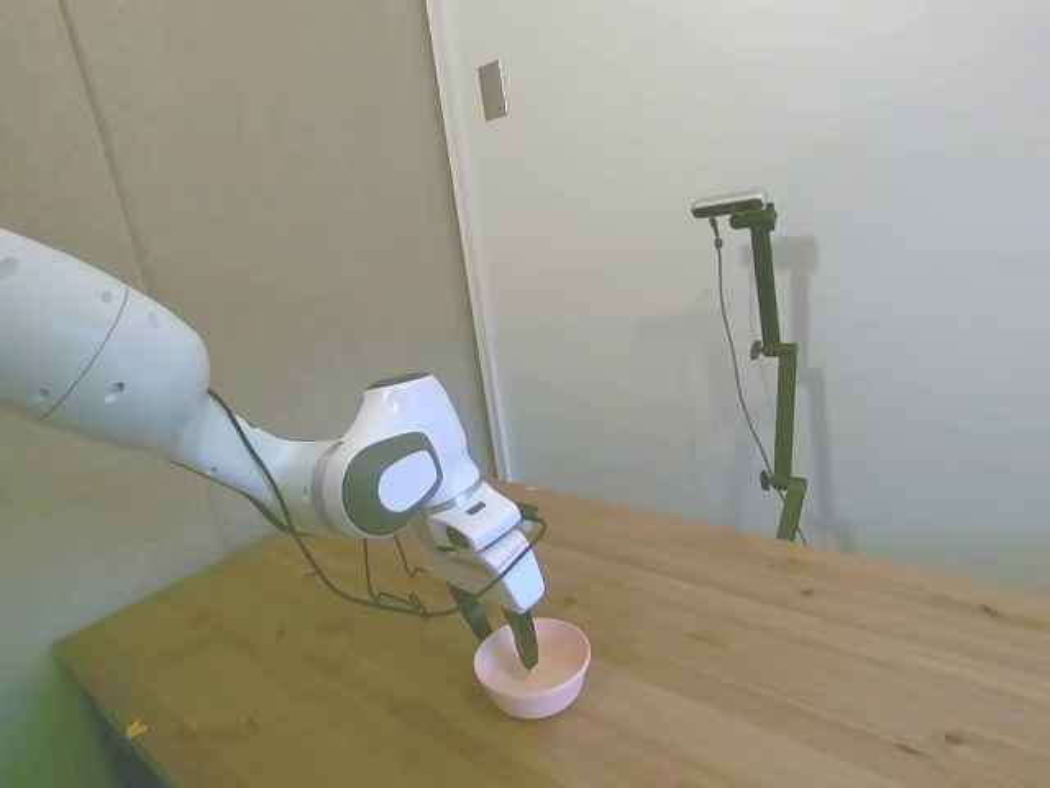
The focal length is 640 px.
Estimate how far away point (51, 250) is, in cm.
41.4
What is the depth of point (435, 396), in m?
0.65
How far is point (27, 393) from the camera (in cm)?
39.9
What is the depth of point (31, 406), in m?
0.41
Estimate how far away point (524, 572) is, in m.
0.64
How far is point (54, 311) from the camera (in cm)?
39.3
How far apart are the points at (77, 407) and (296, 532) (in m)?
0.28
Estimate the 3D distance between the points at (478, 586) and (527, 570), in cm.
8.0
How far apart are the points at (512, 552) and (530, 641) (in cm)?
13.2
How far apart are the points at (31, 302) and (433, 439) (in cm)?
33.9
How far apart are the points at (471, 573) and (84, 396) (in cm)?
40.6
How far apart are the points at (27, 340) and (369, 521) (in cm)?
28.3
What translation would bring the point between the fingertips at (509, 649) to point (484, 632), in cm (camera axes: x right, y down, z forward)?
-3.0, -0.9, 2.7
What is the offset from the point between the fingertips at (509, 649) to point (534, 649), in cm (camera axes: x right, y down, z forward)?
2.8, -1.6, -4.1
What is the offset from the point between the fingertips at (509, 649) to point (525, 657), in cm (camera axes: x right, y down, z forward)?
1.9, -1.0, -4.8
